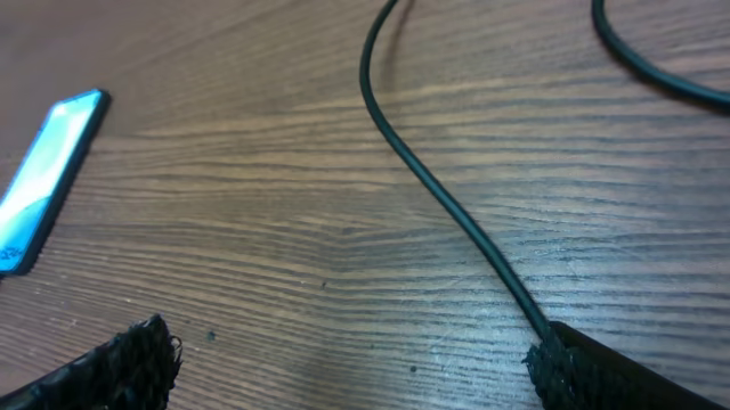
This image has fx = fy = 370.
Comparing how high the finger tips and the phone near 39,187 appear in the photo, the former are lower.
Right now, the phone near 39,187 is 12 inches from the gripper tips.
